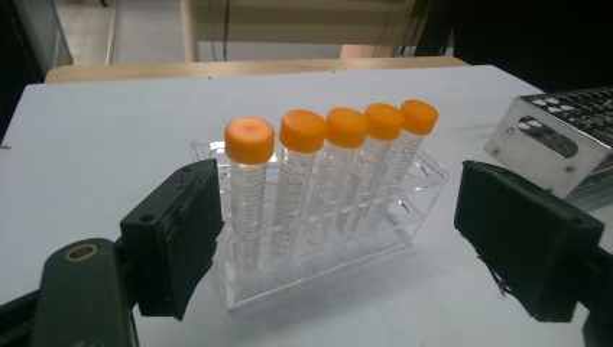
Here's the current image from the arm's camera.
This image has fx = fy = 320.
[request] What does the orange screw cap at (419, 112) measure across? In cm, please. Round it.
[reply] Best guess: 2 centimeters.
